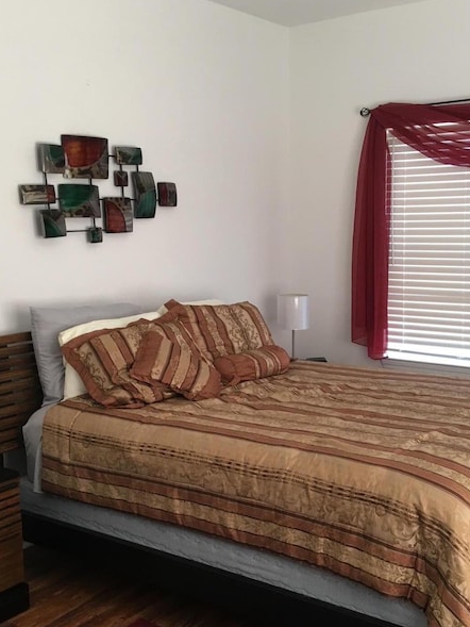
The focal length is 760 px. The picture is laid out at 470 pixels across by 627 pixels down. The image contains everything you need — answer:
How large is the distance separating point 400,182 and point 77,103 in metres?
1.95

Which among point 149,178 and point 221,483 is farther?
point 149,178

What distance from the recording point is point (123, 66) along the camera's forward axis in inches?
151

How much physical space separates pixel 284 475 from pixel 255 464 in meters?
0.12

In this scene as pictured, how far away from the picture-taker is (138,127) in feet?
12.9

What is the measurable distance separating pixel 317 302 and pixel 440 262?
2.94 feet

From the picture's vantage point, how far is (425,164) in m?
4.39

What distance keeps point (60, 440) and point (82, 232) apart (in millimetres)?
1090

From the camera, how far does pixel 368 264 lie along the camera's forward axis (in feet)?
15.2

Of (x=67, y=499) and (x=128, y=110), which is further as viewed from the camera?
(x=128, y=110)

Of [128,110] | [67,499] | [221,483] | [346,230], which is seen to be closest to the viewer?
[221,483]

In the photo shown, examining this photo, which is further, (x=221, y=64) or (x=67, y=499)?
(x=221, y=64)

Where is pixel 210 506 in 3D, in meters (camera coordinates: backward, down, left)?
(-2.57, 0.65, 0.08)

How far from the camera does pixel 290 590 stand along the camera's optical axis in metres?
2.41

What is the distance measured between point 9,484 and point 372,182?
2786 mm

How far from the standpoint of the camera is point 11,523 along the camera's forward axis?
2783 mm

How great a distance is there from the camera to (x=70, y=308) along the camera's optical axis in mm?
3471

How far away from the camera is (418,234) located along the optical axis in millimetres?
4466

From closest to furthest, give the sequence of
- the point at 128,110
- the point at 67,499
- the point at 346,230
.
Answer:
1. the point at 67,499
2. the point at 128,110
3. the point at 346,230

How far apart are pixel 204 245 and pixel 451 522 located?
2.63 meters

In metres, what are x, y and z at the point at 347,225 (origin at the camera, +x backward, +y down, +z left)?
(-4.76, -0.55, -0.70)

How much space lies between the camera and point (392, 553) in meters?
2.15

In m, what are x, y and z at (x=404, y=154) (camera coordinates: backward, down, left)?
(-4.47, -0.93, -0.99)
